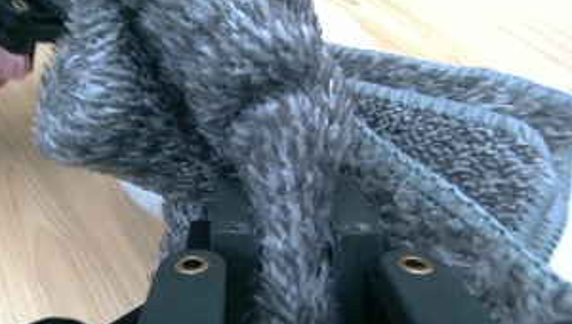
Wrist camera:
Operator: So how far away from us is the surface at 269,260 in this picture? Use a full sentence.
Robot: The distance between the lens and the surface at 269,260 is 7.7cm.
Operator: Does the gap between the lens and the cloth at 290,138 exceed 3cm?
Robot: Yes.
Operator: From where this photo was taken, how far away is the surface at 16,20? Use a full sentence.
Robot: The range from the camera to the surface at 16,20 is 14.7cm.
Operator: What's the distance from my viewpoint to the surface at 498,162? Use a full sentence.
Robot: In camera coordinates, the surface at 498,162 has a depth of 14.7cm.
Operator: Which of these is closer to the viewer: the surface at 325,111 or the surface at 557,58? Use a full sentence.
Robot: Comparing the surface at 325,111 with the surface at 557,58, the nearer to the camera is the surface at 325,111.
